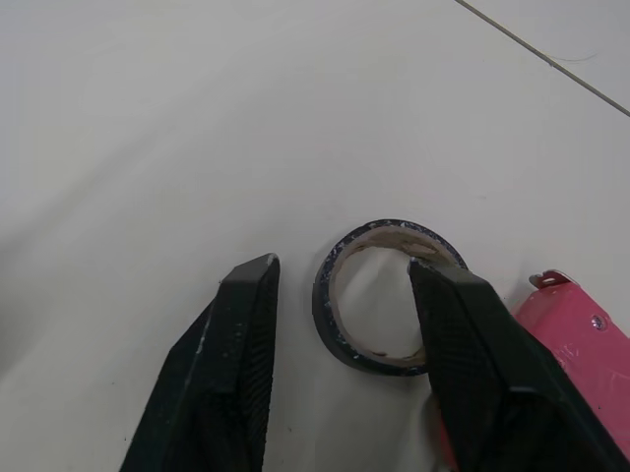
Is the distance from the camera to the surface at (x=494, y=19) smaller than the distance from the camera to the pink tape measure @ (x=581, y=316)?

nope

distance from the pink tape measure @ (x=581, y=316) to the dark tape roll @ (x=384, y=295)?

49 mm

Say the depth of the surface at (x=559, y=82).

159 mm

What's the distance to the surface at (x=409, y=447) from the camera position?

94 mm

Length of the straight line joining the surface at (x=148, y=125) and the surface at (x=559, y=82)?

162 mm

